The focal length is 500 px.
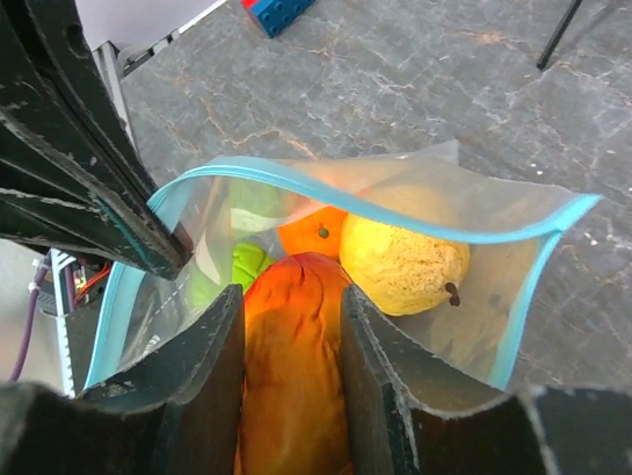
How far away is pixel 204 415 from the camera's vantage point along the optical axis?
2.59 inches

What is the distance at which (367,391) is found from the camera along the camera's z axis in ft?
0.242

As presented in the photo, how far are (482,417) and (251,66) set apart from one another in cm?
52.0

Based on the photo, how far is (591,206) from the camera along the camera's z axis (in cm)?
32.8

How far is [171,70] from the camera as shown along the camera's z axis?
0.568 metres

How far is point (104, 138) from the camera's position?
0.479 ft

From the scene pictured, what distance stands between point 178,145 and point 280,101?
0.386ft

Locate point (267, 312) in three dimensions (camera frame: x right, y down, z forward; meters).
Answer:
(-0.013, 0.019, 0.129)

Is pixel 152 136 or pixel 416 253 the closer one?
pixel 416 253

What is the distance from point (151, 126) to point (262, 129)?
14.8 cm

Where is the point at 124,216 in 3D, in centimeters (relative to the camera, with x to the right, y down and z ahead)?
(-5.9, -0.6, 15.3)

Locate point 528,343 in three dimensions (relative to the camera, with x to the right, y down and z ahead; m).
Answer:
(0.130, 0.065, 0.310)

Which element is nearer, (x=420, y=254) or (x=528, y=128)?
(x=420, y=254)

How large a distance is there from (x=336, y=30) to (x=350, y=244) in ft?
0.977

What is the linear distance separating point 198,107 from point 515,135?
0.315 meters

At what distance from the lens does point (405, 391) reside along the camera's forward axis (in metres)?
0.071

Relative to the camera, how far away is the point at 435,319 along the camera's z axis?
1.102 ft

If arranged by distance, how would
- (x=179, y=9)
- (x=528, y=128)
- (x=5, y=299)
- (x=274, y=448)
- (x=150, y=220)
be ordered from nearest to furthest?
1. (x=274, y=448)
2. (x=150, y=220)
3. (x=528, y=128)
4. (x=5, y=299)
5. (x=179, y=9)

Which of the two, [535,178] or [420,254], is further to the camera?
[535,178]

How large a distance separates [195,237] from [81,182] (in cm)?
4.6

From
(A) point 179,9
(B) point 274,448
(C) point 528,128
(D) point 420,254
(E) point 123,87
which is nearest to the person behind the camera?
(B) point 274,448

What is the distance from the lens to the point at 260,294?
13.7 cm

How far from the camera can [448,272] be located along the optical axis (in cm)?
25.6
